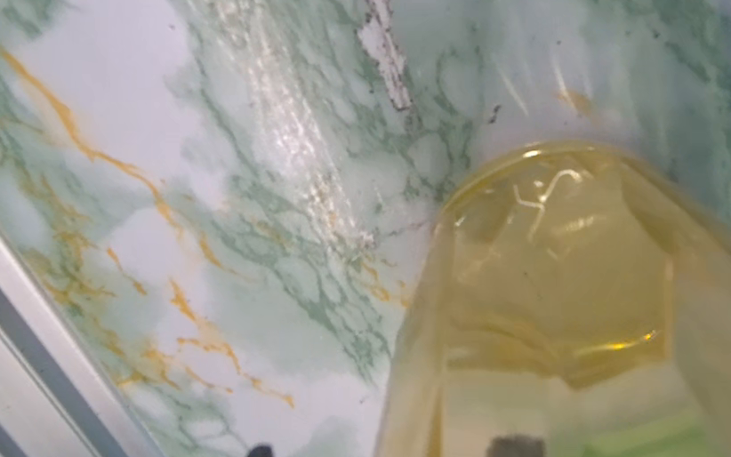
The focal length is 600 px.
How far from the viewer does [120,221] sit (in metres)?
0.145

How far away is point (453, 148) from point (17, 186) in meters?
0.102

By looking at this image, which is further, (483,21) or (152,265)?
(152,265)

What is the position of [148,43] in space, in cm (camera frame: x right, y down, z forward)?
(-4.4, -3.6, 12.0)

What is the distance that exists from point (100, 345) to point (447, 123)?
0.109 m

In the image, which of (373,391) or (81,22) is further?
(373,391)

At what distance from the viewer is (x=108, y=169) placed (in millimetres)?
137

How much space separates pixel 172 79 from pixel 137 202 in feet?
0.104

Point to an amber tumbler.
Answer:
(555,310)

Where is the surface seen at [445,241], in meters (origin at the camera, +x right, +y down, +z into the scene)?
(0.019, 0.002, 0.138)

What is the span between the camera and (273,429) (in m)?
0.179

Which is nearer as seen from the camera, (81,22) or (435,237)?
(81,22)

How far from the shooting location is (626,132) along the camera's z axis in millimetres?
122

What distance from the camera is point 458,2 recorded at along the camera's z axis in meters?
0.110

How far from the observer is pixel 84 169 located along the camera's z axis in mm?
138

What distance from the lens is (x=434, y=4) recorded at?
0.111 m

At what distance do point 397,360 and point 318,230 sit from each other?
0.041m

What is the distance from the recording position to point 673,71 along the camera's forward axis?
0.375 feet
